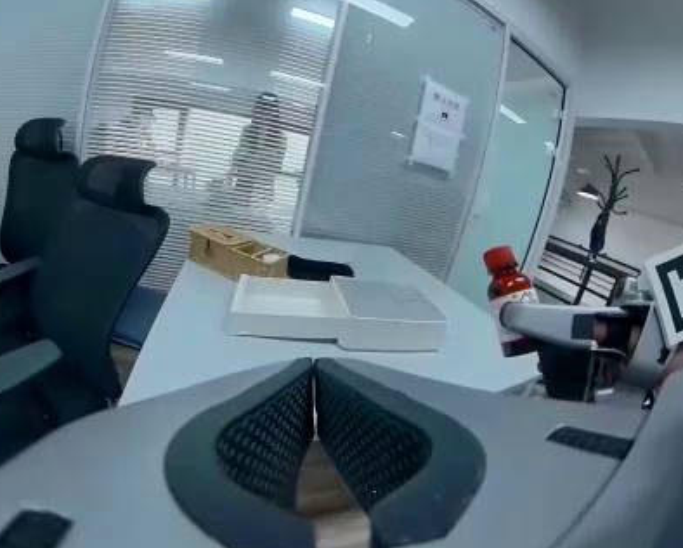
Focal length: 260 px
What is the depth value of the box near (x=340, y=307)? 57.1 cm
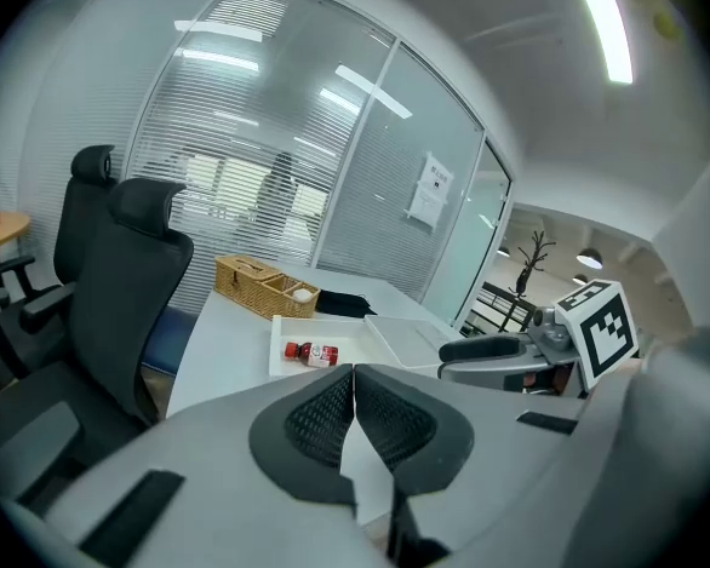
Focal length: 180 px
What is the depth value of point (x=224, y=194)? 67.4 cm
